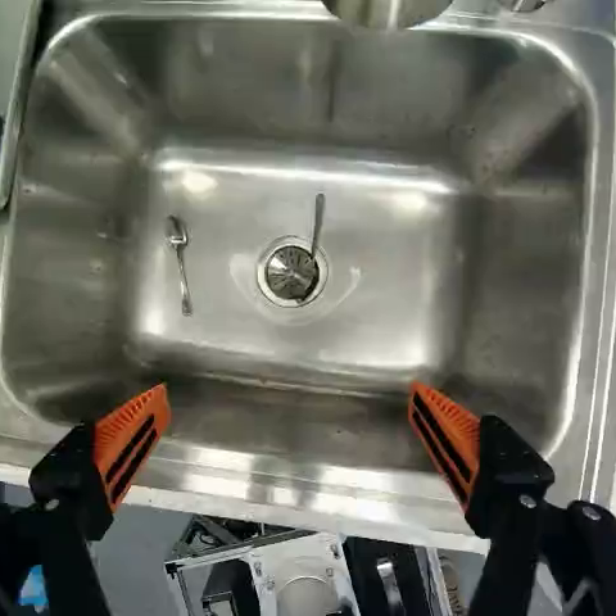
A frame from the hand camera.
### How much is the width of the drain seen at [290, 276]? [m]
0.107

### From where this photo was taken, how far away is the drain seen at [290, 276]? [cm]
48.3

